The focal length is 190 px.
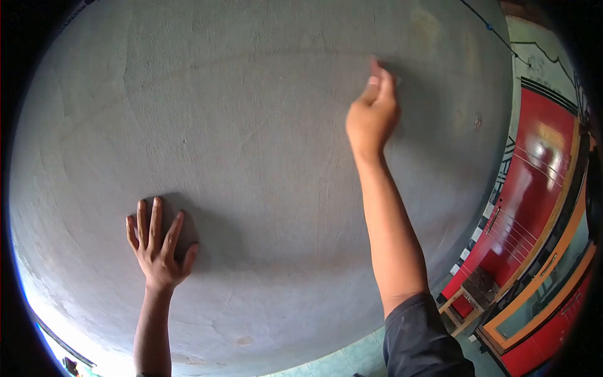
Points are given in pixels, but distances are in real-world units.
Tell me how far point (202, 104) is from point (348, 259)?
1.512ft

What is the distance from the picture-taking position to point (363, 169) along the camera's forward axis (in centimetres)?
26.6

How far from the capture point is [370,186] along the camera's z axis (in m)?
0.269

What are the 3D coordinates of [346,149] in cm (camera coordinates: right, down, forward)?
(7.0, -7.8, 31.9)

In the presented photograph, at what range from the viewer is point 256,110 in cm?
23.0

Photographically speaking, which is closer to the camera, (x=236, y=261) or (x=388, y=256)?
(x=388, y=256)

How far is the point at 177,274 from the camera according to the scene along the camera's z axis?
10.28 inches

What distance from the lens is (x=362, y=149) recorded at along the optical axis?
0.256m

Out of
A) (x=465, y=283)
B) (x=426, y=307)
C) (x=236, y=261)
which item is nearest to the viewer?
(x=426, y=307)

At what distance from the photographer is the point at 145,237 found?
8.57 inches

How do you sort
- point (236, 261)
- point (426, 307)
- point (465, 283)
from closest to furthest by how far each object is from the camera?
point (426, 307), point (236, 261), point (465, 283)

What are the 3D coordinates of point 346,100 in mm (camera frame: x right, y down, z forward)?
(64, -147, 270)

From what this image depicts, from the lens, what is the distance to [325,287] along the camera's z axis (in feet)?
1.657

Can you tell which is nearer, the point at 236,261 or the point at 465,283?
the point at 236,261

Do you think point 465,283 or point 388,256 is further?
point 465,283

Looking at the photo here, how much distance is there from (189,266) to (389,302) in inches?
13.61

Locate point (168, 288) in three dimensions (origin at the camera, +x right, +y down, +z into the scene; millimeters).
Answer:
(-243, 165, 249)

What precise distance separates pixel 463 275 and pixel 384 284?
4.924ft

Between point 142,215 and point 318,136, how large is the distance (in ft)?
0.982

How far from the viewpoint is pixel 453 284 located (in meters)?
1.132

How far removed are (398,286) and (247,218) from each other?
26.4 cm

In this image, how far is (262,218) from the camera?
0.314 m

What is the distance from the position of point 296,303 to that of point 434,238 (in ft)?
2.207
